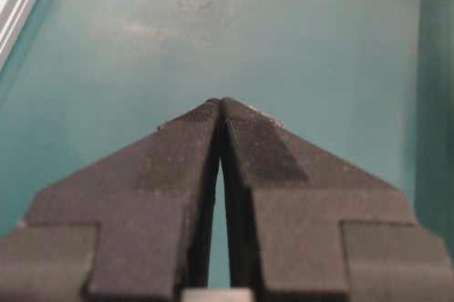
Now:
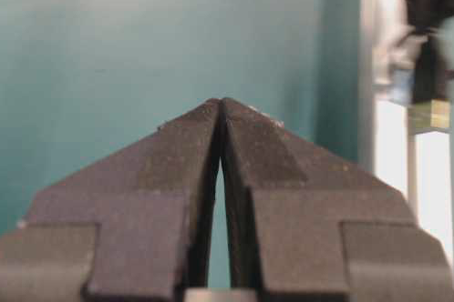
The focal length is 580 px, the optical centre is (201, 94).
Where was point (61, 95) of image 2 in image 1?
hidden
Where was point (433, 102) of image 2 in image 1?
out of view
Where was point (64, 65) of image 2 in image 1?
[169, 116]
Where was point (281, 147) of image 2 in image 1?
on the gripper
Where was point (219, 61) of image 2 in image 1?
[319, 123]
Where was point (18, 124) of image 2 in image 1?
hidden
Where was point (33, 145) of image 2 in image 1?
hidden
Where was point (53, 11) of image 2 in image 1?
[160, 64]
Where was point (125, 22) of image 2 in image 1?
[228, 79]
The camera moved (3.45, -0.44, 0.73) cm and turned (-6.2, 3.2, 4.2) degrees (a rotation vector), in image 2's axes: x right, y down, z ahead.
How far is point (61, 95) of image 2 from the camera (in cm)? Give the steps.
Match in image 1: hidden, so can't triangulate
Estimated depth ≈ 27.8 cm
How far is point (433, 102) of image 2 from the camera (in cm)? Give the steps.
Match in image 1: out of view, so can't triangulate
Estimated depth ≈ 21.3 cm
